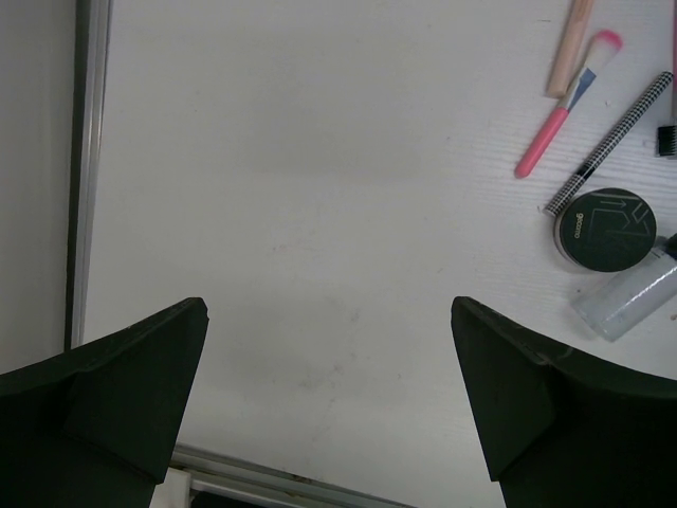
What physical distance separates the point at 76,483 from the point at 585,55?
39.5cm

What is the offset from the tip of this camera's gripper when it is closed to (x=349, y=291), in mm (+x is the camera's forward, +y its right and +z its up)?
(220, 13, -12)

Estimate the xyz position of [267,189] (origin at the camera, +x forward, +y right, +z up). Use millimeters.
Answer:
(380, -68, 64)

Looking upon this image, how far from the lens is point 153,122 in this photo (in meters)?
0.400

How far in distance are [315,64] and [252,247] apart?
6.83 inches

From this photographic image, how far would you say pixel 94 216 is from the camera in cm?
42.1

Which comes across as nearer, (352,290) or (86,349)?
(86,349)

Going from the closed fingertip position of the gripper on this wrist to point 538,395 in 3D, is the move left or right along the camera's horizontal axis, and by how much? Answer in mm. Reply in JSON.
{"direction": "right", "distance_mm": 46}

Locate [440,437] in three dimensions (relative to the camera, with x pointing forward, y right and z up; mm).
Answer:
(361, 87, -156)

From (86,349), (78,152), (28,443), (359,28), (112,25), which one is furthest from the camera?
(78,152)

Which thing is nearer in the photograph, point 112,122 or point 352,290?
point 352,290

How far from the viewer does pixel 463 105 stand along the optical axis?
340 millimetres

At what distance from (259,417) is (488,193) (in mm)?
292

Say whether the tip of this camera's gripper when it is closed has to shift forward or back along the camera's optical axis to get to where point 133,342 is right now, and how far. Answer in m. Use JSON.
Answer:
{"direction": "back", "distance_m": 0.048}

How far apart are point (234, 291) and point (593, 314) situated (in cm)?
30.5

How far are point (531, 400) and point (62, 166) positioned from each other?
1.834 feet

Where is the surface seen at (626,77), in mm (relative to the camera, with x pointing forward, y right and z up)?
(314, 219, 140)

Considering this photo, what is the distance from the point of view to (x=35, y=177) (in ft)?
1.484

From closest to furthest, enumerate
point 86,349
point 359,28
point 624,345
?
1. point 86,349
2. point 624,345
3. point 359,28

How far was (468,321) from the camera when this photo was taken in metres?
0.131

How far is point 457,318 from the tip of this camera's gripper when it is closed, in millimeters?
47

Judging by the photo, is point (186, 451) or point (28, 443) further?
point (186, 451)

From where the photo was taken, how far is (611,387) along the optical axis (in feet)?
0.218

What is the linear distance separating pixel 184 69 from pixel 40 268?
288mm

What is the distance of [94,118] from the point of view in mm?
421

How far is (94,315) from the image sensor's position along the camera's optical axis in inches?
16.85

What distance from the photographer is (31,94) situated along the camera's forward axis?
0.435 m
